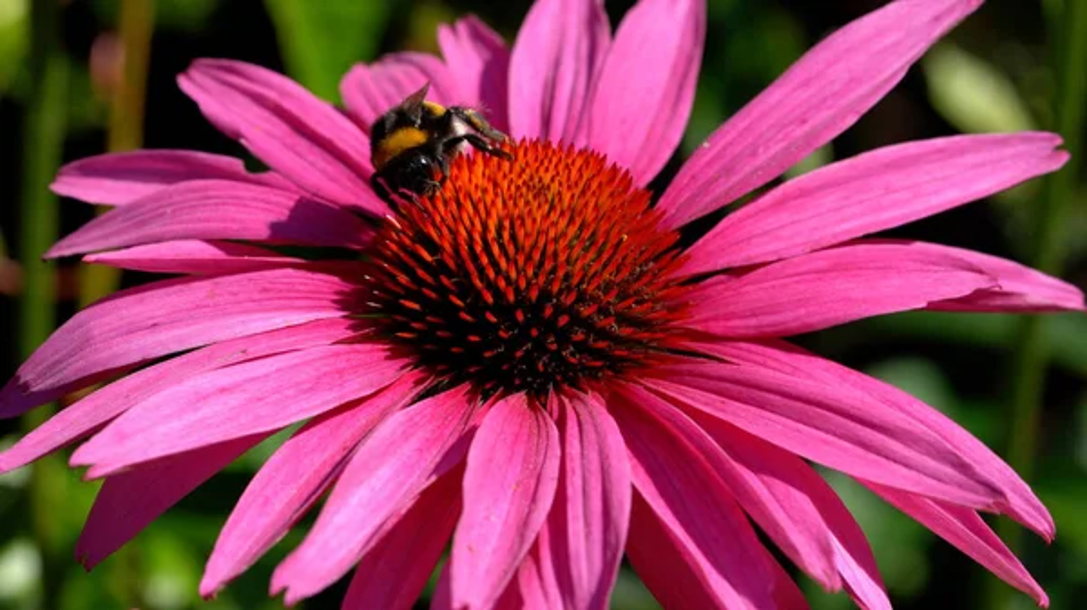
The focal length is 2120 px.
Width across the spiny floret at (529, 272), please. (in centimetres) roughly 3.3 centimetres
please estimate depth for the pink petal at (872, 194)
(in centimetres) 22.3 centimetres from the camera.
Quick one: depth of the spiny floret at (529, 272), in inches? That's 9.0 inches.
